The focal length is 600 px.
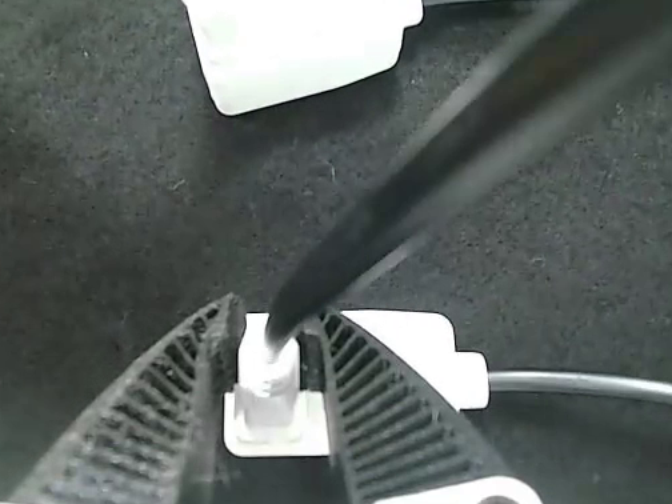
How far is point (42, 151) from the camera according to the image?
0.153 m

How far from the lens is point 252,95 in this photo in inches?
5.65

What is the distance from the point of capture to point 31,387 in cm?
14.3

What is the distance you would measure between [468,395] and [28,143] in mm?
124

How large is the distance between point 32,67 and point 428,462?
0.140 meters

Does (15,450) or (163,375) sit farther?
(15,450)

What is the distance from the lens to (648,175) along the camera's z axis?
0.502 ft

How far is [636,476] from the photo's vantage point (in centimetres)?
14.2

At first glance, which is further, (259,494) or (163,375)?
(259,494)

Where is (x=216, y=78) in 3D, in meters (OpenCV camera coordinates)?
(-0.028, -0.040, 0.139)

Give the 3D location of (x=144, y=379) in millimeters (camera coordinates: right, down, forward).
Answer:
(-32, 22, 102)

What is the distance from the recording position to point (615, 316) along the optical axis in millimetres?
147

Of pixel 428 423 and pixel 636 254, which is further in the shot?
pixel 636 254

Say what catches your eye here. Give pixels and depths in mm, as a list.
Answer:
- small white two-prong plug (271, 390): 115 mm
- larger white adapter (296, 30): 138 mm
- white socket block (408, 336): 134 mm

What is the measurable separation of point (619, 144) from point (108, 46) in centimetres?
13.4

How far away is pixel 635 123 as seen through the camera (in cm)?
15.5

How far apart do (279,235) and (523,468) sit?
3.09 inches

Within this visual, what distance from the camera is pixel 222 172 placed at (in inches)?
6.00
